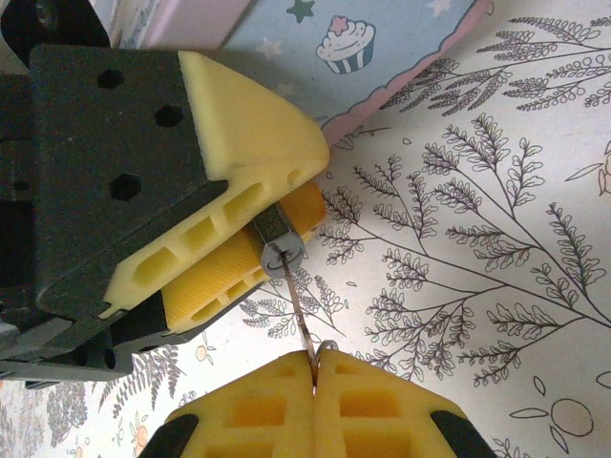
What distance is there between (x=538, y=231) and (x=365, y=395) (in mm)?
77

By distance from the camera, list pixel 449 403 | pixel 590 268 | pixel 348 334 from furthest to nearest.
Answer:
pixel 348 334, pixel 590 268, pixel 449 403

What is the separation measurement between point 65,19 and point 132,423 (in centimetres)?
21.1

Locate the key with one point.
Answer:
[301,320]

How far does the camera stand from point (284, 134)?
9.1cm

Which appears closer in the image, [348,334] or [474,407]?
[474,407]

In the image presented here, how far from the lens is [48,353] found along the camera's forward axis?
77 mm

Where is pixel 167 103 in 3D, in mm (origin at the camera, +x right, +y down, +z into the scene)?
(-30, -27, 79)

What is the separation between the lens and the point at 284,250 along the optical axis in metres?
0.10

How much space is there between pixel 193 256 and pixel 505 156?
0.339 feet

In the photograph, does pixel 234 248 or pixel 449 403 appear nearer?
pixel 449 403

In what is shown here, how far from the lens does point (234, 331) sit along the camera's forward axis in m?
0.18

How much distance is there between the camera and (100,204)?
2.68 inches

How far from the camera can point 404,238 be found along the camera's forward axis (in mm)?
138

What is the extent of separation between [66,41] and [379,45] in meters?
0.10

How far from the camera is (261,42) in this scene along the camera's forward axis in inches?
3.81

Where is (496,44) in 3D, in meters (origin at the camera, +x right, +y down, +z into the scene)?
(0.068, -0.067, 0.133)

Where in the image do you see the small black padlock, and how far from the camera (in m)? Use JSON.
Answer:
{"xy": [276, 235], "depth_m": 0.096}

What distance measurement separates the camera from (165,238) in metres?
0.07
